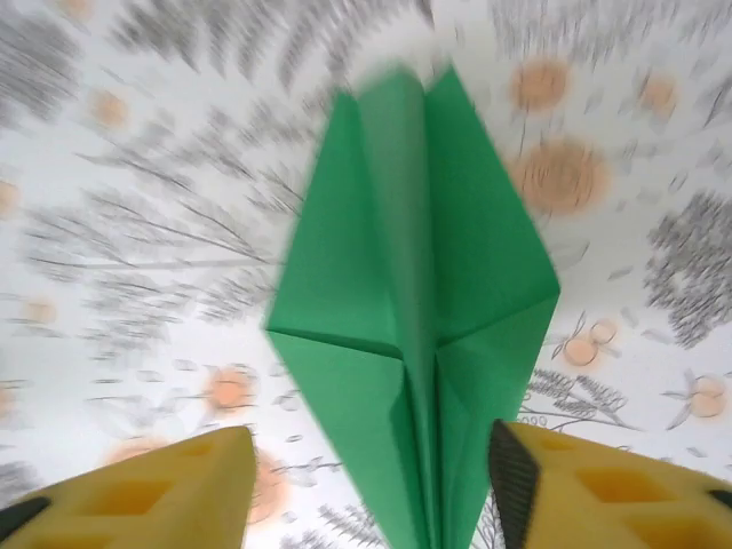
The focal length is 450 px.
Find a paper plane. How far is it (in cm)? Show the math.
Position in the image: (412, 332)
Opposite edges: (284, 264), (541, 343)
Size in the image = √((541 − 284)² + (343 − 264)²) = 269 px
Real size ≈ 9.4 cm
Depth = focal length × real size ÷ size in the image = 450 × 9.4 ÷ 269 = 15.7 cm
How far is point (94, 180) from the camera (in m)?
0.192
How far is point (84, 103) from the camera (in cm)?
19.6
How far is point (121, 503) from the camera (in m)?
0.070
